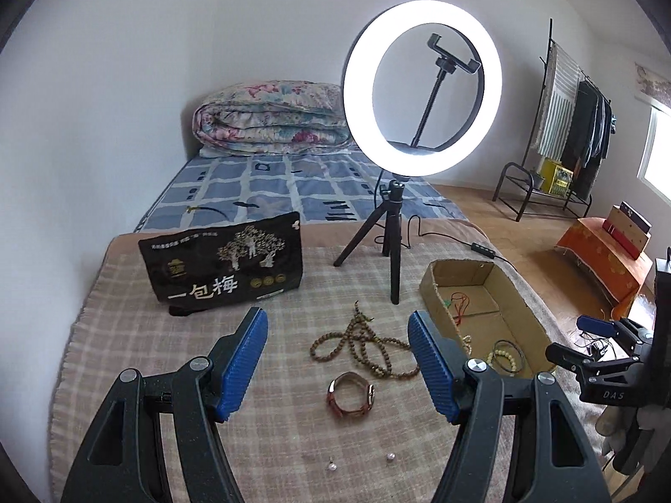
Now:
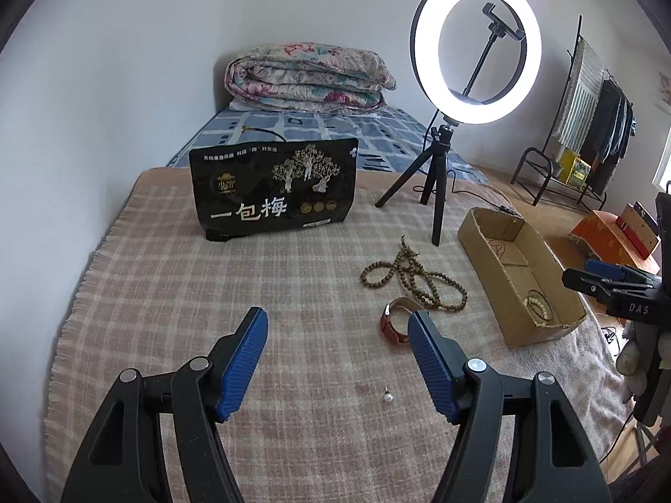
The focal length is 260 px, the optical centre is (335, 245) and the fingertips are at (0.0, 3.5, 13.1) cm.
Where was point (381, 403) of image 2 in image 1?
[326, 471]
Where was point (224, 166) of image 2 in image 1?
[172, 253]
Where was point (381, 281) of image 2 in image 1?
[330, 354]
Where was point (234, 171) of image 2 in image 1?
[182, 256]
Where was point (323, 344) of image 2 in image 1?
[273, 418]
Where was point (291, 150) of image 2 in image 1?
[231, 233]
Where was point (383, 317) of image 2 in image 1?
[328, 393]
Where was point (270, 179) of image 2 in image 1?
[217, 260]
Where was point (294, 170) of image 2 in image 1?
[237, 250]
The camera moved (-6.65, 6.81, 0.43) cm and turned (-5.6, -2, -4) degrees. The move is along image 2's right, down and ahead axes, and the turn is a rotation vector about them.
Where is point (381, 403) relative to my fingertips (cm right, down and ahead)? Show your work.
Match in image 1: (326, 471)
Lens distortion: too large to triangulate
Depth: about 22.9 cm
Right of the camera: about 4.8 cm
Down from the camera: about 16.2 cm
Offset = (right, down, depth) - fingertips = (4.8, 16.2, 22.9) - (0.0, 3.5, 13.1) = (4.8, 12.7, 9.8) cm
Between the fingers? no
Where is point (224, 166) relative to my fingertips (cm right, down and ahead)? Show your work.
Match in image 1: (172, 253)
Lens distortion: too large to triangulate
Depth: about 30.5 cm
Right of the camera: about -14.4 cm
Down from the camera: about -10.3 cm
Offset = (right, down, depth) - fingertips = (-14.4, -10.3, 30.5) - (0.0, 3.5, 13.1) = (-14.4, -13.8, 17.4) cm
Between the fingers? no
